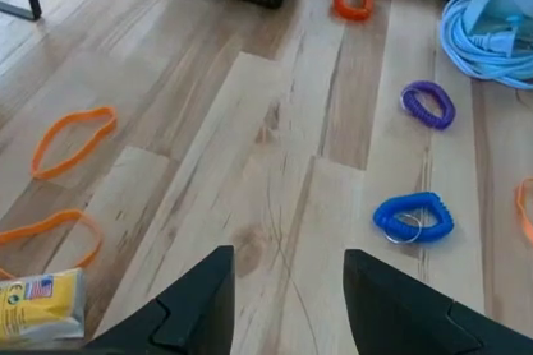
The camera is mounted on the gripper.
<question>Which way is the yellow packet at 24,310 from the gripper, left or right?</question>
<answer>Left.</answer>
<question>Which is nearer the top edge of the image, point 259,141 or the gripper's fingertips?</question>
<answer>Point 259,141.</answer>
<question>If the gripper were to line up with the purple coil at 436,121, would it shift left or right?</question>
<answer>Right.</answer>
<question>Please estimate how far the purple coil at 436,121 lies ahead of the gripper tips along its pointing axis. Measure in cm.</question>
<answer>Around 25.9 cm.</answer>
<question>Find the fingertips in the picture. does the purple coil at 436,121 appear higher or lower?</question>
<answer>Higher.</answer>
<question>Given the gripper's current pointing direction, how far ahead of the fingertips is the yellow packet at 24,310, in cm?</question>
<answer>Around 7.8 cm.</answer>
